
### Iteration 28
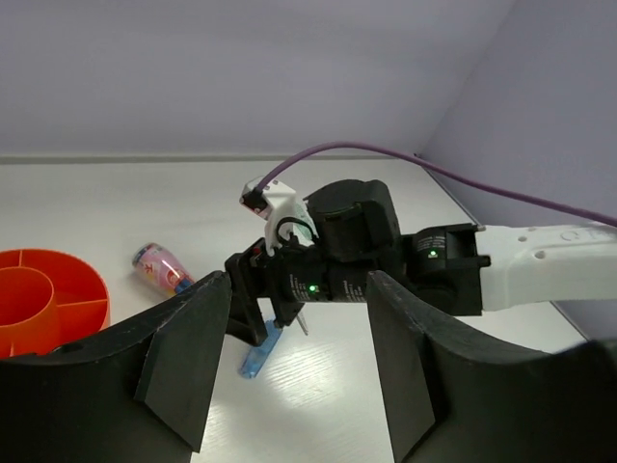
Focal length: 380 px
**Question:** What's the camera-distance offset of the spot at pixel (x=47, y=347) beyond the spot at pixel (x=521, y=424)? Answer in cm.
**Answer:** 30.1 cm

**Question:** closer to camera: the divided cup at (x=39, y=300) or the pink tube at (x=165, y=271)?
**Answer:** the divided cup

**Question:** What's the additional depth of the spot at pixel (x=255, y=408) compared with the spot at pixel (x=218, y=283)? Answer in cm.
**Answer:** 29.9 cm

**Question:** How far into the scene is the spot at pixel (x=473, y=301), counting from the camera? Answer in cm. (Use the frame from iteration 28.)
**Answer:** 30.6 cm


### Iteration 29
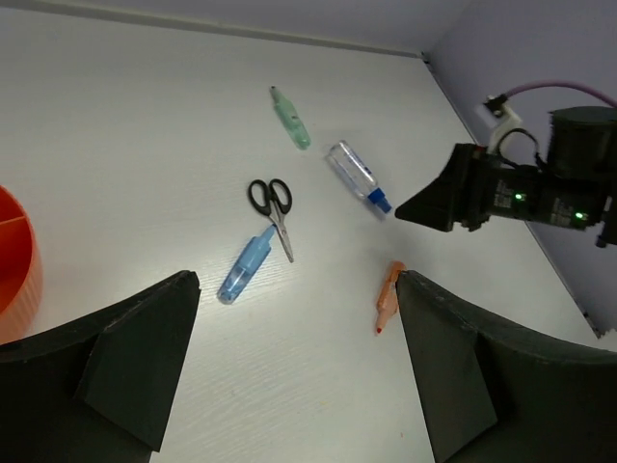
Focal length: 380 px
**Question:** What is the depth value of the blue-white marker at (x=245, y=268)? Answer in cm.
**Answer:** 41.7 cm


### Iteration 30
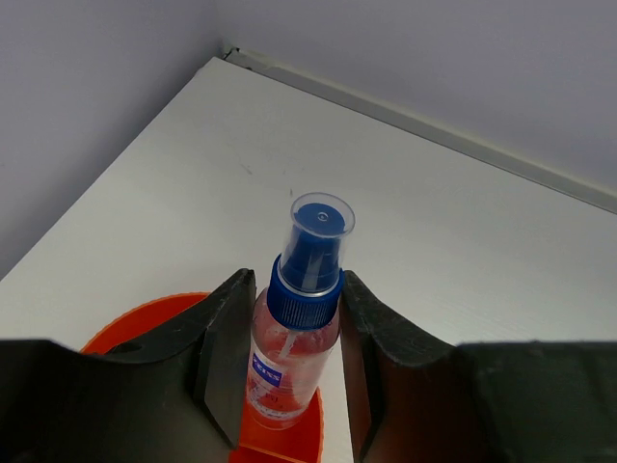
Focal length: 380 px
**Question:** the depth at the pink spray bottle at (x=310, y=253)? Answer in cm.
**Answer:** 11.0 cm


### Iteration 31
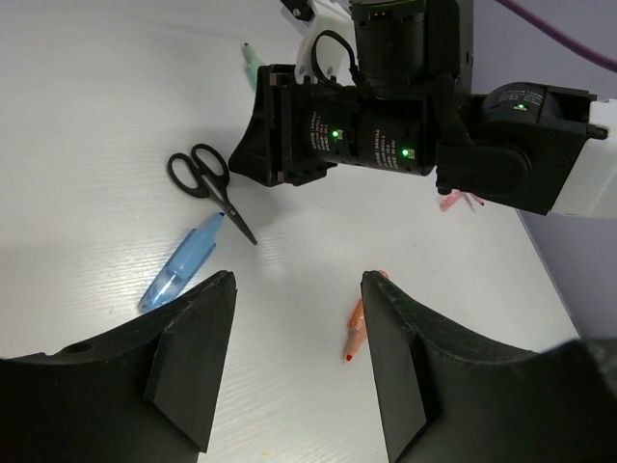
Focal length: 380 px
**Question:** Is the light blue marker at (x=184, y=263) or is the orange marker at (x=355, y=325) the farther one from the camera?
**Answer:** the orange marker

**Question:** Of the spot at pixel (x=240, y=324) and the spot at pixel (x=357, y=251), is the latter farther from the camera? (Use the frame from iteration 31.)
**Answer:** yep


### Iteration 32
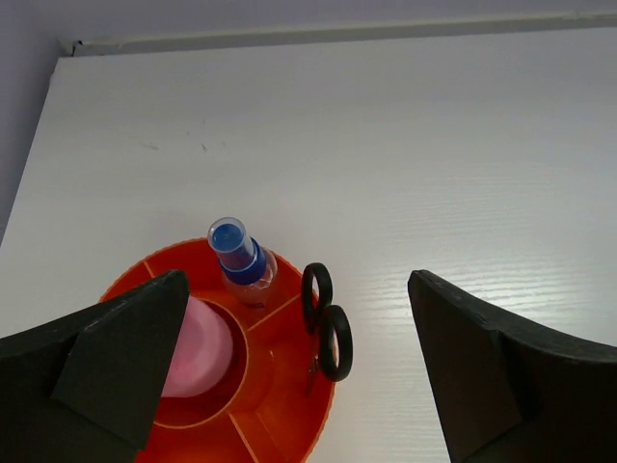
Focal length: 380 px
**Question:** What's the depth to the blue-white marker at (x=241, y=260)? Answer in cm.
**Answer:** 17.3 cm

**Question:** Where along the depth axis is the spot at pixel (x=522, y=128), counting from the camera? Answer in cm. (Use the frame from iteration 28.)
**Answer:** 83.4 cm

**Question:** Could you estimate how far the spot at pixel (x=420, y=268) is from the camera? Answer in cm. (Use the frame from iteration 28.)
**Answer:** 31.7 cm

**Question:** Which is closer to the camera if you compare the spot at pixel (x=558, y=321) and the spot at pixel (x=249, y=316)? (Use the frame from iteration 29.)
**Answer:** the spot at pixel (x=249, y=316)

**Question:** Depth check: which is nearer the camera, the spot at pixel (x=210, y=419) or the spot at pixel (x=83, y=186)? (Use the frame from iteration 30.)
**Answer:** the spot at pixel (x=210, y=419)

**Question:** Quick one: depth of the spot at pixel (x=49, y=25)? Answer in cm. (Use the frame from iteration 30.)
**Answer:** 29.1 cm

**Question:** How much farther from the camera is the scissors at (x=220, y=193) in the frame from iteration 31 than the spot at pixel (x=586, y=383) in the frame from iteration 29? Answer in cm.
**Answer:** 32.7 cm

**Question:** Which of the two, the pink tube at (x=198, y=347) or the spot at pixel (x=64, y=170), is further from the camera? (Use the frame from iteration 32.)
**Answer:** the spot at pixel (x=64, y=170)

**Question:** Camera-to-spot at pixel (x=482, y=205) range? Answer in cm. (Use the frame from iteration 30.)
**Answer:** 37.7 cm

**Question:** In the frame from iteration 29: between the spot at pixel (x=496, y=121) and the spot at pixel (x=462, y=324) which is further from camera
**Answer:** the spot at pixel (x=496, y=121)

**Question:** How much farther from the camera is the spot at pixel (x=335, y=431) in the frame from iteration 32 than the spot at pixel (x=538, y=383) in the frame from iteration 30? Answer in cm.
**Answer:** 23.8 cm

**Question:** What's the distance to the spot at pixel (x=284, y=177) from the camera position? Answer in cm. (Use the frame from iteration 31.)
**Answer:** 32.6 cm

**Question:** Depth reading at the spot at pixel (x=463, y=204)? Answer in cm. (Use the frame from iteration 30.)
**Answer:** 37.7 cm

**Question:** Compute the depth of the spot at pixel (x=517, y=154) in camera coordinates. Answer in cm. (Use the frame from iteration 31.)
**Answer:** 21.8 cm

